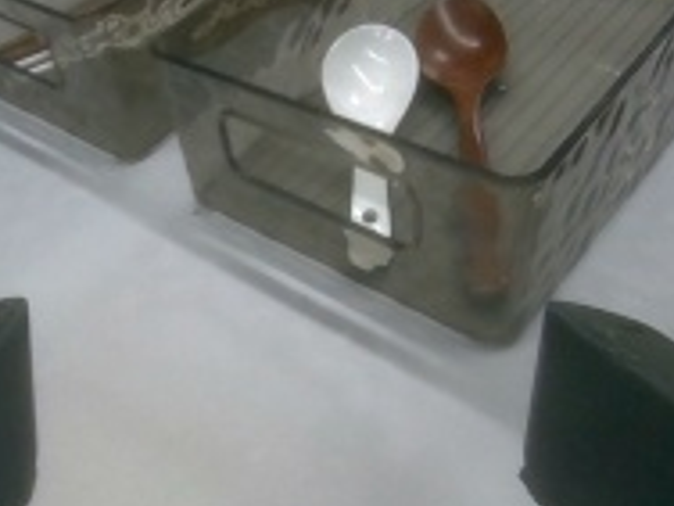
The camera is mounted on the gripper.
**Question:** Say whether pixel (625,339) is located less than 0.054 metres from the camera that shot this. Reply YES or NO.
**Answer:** NO

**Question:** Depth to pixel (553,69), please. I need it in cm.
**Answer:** Around 38.2 centimetres

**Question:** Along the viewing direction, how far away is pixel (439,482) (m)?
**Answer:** Around 0.243 metres

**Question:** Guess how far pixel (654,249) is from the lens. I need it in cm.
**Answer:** Around 30.3 centimetres

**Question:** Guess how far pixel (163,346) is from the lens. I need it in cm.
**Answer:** Around 28.6 centimetres

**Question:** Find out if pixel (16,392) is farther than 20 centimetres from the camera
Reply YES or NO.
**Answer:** NO

